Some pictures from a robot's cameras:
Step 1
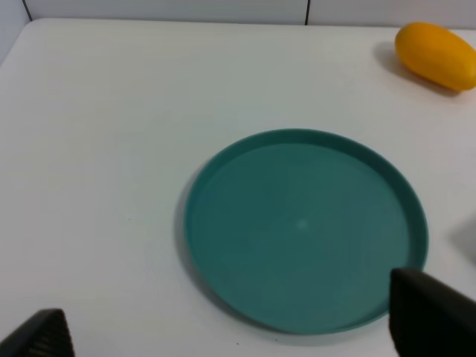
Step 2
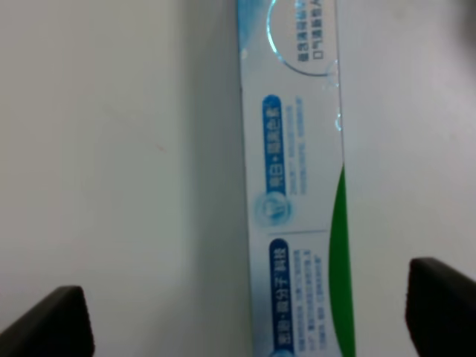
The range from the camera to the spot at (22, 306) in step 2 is 0.246 m.
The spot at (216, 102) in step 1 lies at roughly 0.559 m from the camera.
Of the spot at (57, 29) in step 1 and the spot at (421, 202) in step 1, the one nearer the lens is the spot at (421, 202) in step 1.
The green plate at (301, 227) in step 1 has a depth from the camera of 0.435 m.
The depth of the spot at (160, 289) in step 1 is 0.394 m.
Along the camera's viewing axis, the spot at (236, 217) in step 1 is 0.439 m out.
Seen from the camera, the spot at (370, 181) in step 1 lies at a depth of 0.474 m.
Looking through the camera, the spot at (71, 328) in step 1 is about 0.370 m away.
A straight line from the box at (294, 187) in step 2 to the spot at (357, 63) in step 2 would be 0.096 m long.
